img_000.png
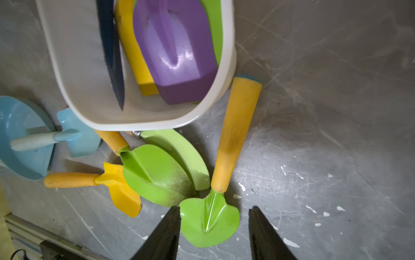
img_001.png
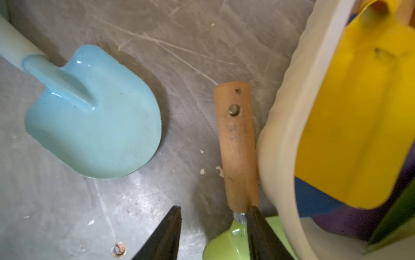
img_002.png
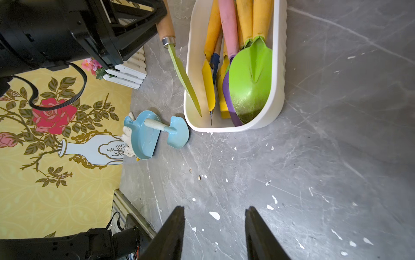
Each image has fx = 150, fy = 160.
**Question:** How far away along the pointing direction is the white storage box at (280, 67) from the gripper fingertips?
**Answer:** 12.3 centimetres

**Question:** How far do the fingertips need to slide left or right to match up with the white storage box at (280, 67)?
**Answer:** right by 8.0 centimetres

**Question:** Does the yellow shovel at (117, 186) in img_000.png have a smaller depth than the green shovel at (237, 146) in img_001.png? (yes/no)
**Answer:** no

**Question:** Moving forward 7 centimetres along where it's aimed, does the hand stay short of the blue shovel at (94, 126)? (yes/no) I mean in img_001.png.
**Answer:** no

